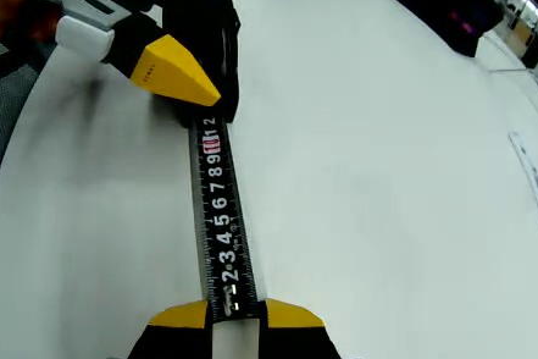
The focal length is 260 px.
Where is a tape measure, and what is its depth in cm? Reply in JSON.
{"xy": [231, 294], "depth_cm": 10.3}
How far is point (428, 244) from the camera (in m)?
0.135
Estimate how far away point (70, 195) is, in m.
0.157
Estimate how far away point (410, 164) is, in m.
0.165
